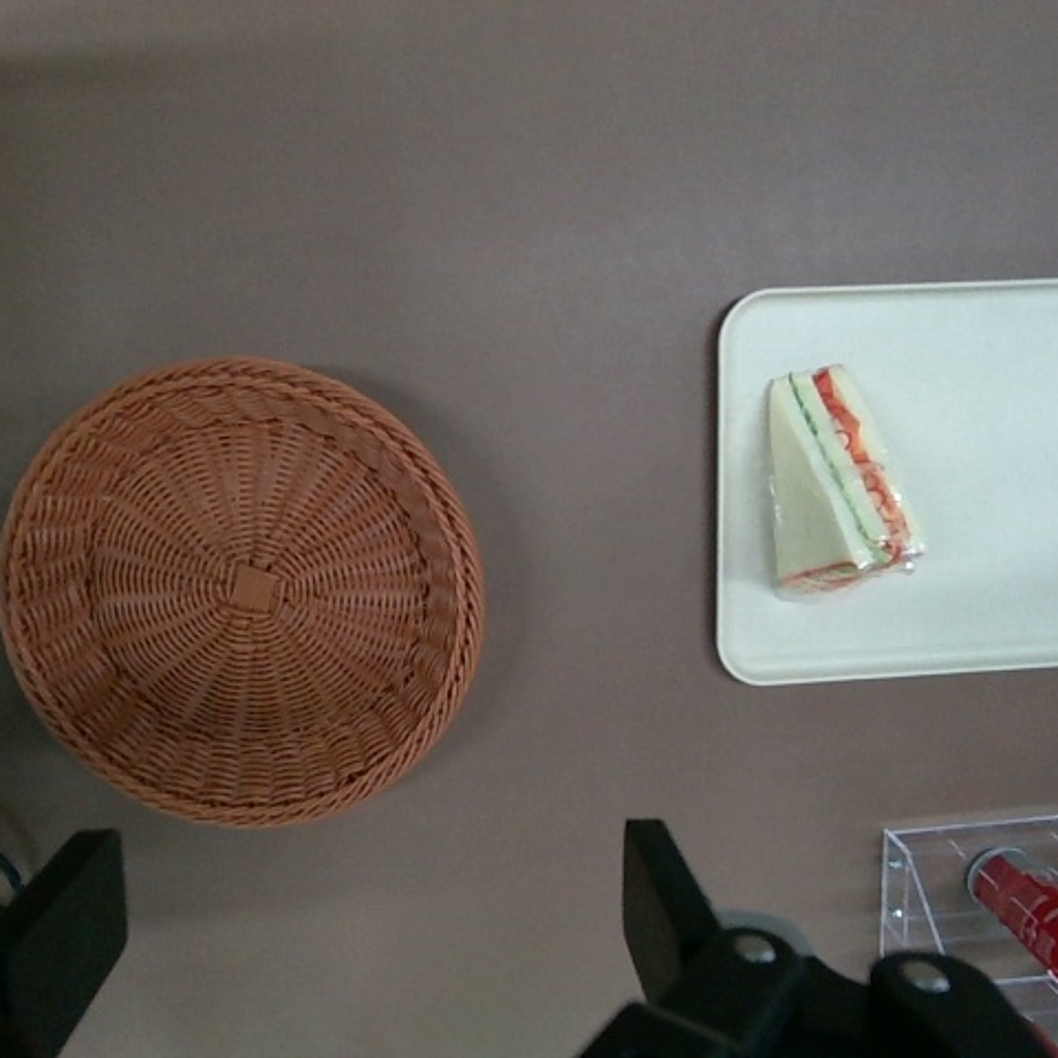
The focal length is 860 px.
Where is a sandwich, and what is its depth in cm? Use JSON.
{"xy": [847, 527], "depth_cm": 50.0}
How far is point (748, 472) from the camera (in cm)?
57.2
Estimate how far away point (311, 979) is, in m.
0.63
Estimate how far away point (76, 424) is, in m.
0.49
